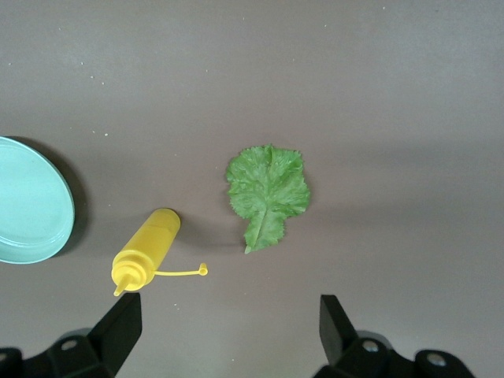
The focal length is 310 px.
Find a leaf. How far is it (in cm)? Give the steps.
Position in the image: (268, 192)
Opposite edges: (256, 146), (282, 237)
Apparent span = sqrt((282 - 256)**2 + (237 - 146)**2) = 95 px
Real span ~ 14.3 cm
Depth = focal length * real span / apparent span = 310 * 14.3 / 95 = 46.7 cm
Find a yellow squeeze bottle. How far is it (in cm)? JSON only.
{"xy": [135, 264], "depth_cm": 32.6}
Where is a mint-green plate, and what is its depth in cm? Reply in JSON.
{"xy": [37, 213], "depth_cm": 46.3}
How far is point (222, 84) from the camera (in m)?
0.405
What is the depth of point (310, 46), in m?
0.388
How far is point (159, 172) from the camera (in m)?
0.445
